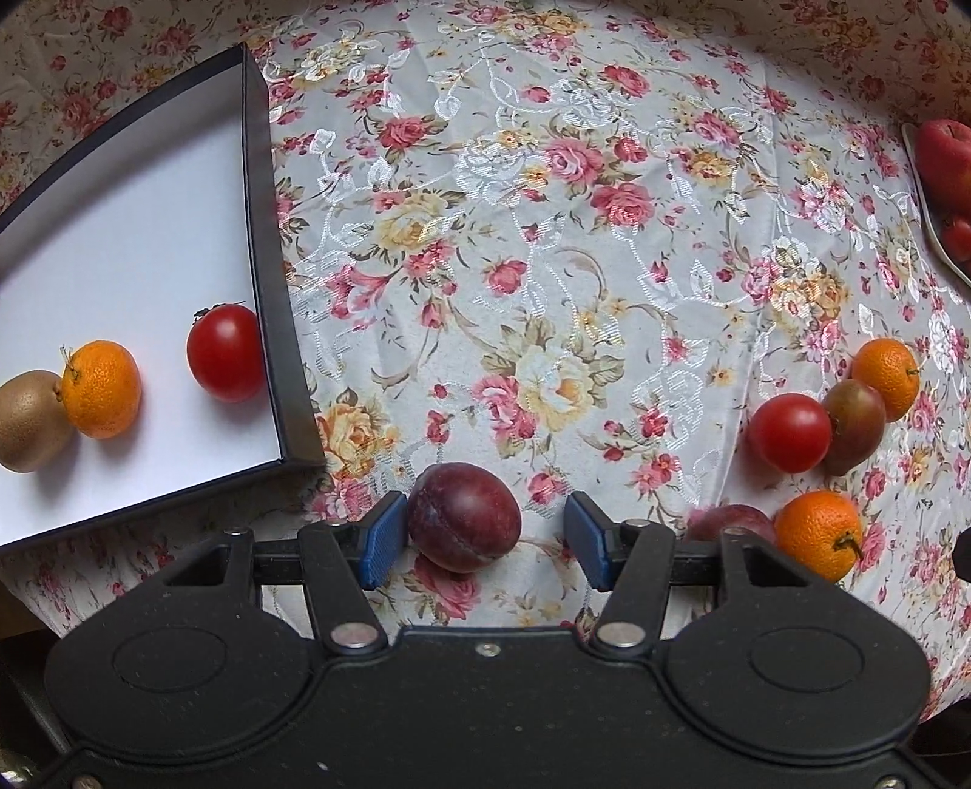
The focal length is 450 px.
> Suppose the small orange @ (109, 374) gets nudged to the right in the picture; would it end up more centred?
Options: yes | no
yes
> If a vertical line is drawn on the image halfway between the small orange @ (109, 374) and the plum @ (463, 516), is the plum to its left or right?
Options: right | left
right
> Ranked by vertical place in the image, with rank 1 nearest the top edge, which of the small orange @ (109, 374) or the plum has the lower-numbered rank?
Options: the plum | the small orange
the small orange
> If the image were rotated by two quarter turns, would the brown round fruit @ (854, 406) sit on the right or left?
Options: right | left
left
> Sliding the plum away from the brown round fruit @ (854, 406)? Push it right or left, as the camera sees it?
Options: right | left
left
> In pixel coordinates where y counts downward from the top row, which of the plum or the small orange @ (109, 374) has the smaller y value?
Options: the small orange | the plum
the small orange
